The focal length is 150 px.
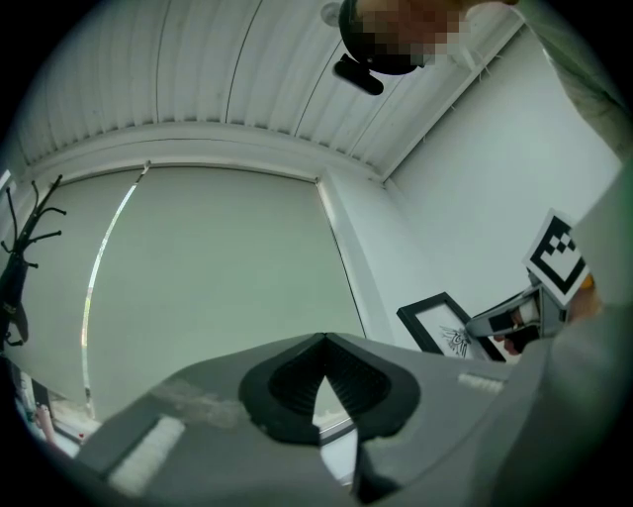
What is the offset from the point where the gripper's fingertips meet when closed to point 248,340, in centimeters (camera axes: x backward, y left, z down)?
(-52.7, 34.7, 35.9)

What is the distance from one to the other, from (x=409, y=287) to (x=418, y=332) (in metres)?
1.067

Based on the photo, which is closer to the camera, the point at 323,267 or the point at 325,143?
the point at 323,267

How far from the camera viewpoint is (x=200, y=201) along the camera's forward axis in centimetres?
86.3

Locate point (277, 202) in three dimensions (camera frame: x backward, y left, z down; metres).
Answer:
(-1.151, 0.329, -0.435)

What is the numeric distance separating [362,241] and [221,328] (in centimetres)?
100.5

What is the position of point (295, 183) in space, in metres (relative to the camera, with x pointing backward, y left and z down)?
(-1.372, 0.223, -0.711)

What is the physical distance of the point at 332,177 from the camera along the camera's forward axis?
4.398ft

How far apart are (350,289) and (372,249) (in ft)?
1.090

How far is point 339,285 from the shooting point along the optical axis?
1018 millimetres

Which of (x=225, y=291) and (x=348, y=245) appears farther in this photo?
(x=348, y=245)

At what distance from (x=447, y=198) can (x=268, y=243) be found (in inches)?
71.36

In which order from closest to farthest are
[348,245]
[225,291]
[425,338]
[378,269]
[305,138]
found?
[425,338] → [225,291] → [378,269] → [348,245] → [305,138]

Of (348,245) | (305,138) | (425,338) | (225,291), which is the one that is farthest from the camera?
(305,138)

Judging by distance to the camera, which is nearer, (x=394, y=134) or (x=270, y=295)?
(x=270, y=295)

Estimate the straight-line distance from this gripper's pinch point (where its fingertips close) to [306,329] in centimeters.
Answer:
76.5

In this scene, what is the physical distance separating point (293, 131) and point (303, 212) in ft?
2.930

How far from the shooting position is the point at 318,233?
3.864 ft

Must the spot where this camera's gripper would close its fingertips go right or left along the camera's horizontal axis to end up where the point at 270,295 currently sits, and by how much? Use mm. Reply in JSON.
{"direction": "left", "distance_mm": 271}

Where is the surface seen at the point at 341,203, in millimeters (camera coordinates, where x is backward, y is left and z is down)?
(-1204, -199, -441)

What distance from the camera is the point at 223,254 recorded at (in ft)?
2.559

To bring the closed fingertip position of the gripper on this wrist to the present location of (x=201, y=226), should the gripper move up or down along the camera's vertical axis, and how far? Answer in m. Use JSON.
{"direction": "up", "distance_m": 0.242}

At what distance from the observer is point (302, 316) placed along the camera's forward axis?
809 mm

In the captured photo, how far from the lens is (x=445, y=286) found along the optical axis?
1.254 m

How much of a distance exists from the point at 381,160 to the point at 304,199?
129.7cm

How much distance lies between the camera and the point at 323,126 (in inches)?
48.54

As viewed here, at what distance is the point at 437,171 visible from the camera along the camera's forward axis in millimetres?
1296
